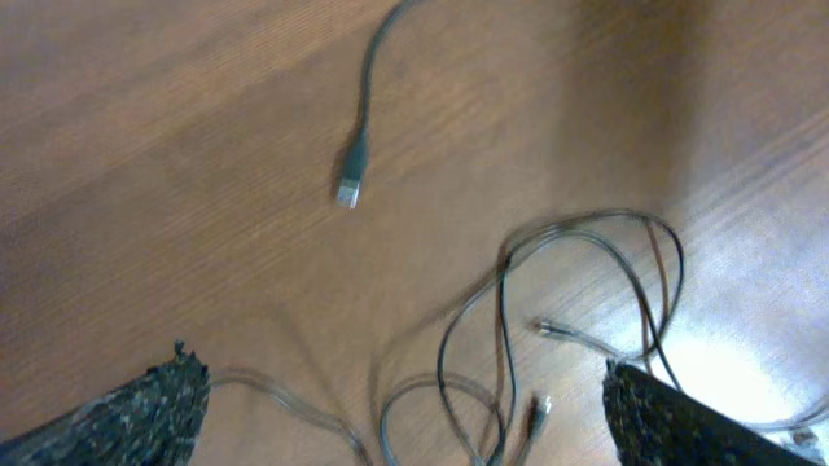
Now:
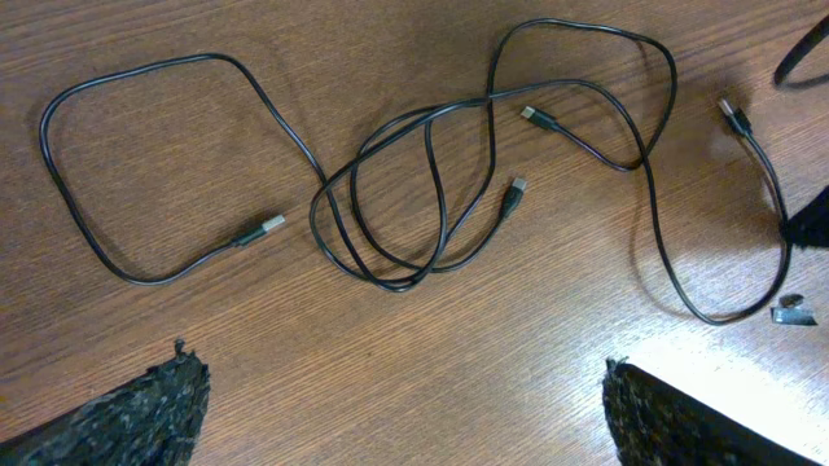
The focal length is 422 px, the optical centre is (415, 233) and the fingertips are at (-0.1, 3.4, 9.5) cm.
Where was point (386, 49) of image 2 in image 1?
[394, 292]
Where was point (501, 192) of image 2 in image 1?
[527, 414]
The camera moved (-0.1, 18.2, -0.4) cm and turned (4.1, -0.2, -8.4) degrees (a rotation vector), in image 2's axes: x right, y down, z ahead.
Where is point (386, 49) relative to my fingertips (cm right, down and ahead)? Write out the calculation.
In image 1: (394, 292)
Lens distortion: small
Without the rotation = (394, 292) rotated by (-4.1, 0.2, 8.4) degrees = (384, 319)
Shift in y = 319 - 49 = 270 px
Pixels from centre = 319 - 233 = 86 px
Depth = (focal length · move down - pixels from centre · move ahead) / shift = (422 · 18.2 - 86 · (-0.4)) / 270 = (7680.4 - (-34.4)) / 270 = 7714.8 / 270 = 28.6 cm
Right of the camera = (x - centre x) · depth / focal length = (386 - 415) · 28.6 / 422 = -2.0 cm
Down from the camera = (y - centre y) · depth / focal length = (49 - 233) · 28.6 / 422 = -12.5 cm
Offset = (right, down, depth) - fingertips = (-2.0, -12.5, 28.6) - (-0.1, 3.4, 9.5) = (-1.9, -15.9, 19.1) cm
Would closing now pinch that exact spot? no
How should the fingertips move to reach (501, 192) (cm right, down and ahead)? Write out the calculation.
In image 1: (527, 414)
Lens distortion: small
Without the rotation = (527, 414) rotated by (-4.1, 0.2, 8.4) degrees = (502, 466)
Shift in y = 466 - 192 = 274 px
Pixels from centre = 466 - 233 = 233 px
Depth = (focal length · move down - pixels from centre · move ahead) / shift = (422 · 18.2 - 233 · (-0.4)) / 274 = (7680.4 - (-93.2)) / 274 = 7773.6 / 274 = 28.4 cm
Right of the camera = (x - centre x) · depth / focal length = (501 - 415) · 28.4 / 422 = 5.8 cm
Down from the camera = (y - centre y) · depth / focal length = (192 - 233) · 28.4 / 422 = -2.8 cm
Offset = (right, down, depth) - fingertips = (5.8, -2.8, 28.4) - (-0.1, 3.4, 9.5) = (5.9, -6.2, 18.9) cm
Would closing now pinch that exact spot? no
